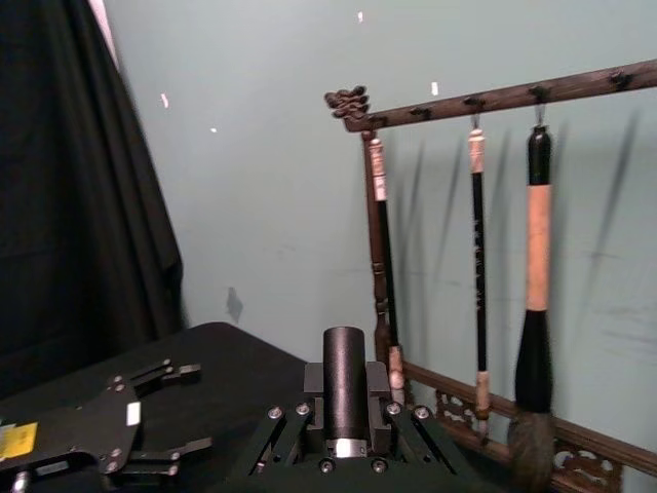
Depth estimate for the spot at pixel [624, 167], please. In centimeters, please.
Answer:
26.9 centimetres.
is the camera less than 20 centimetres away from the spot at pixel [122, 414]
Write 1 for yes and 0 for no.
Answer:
0
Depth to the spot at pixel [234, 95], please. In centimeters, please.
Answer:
61.2 centimetres.
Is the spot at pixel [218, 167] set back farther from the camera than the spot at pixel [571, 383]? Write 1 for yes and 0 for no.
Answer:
1
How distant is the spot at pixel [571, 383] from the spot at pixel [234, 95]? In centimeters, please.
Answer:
56.1 centimetres.
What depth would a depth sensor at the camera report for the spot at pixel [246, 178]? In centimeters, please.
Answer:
64.2 centimetres.
